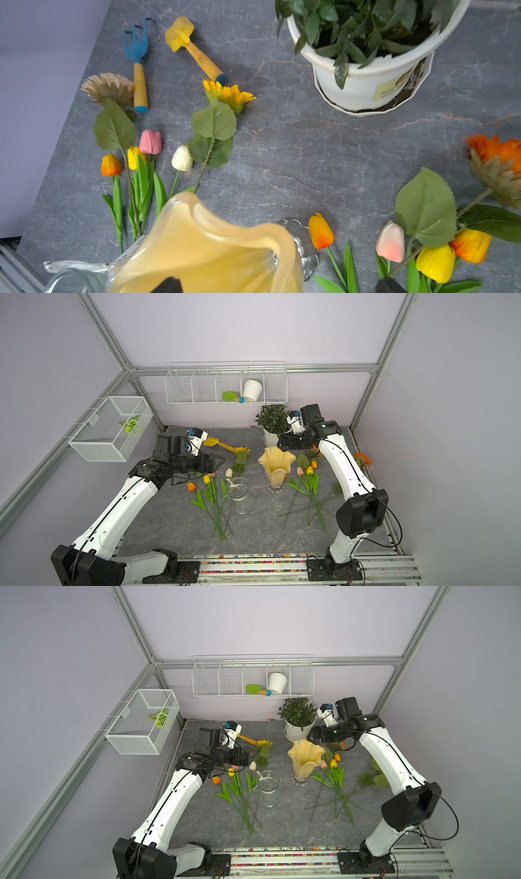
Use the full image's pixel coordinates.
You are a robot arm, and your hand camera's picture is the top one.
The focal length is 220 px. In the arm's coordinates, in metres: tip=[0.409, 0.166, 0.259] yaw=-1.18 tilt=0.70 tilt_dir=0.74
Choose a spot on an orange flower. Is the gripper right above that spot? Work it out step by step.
Orange flower: at (514, 173)
Where the gripper would land: (289, 277)
Error right in the picture ≈ 0.198 m
Error up in the picture ≈ 0.068 m
Picture right, in the arm's axes = (cos(yaw), sin(yaw)) = (cos(-1.18), sin(-1.18)) = (0.381, -0.925)
Picture up, in the arm's axes = (-sin(yaw), cos(yaw)) = (0.925, 0.381)
Move = error right × picture right + error up × picture up = 0.198 × (0.381, -0.925) + 0.068 × (0.925, 0.381) = (0.138, -0.157) m
Goal = tip + move = (0.409, 0.166) + (0.138, -0.157) = (0.547, 0.009) m
Length of the move = √(0.138² + (-0.157)²) = 0.209 m
Lined up (within 0.02 m)? 0.209 ≥ 0.02, so no
